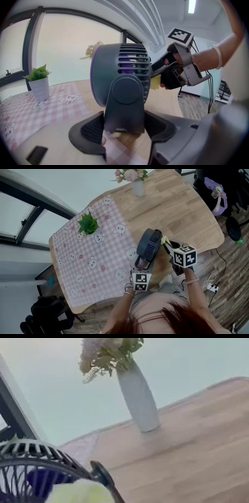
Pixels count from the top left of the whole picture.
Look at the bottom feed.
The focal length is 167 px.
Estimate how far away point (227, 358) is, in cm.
78.6
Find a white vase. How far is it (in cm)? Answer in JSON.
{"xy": [139, 400], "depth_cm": 42.1}
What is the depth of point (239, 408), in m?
0.340
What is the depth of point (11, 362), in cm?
99.5
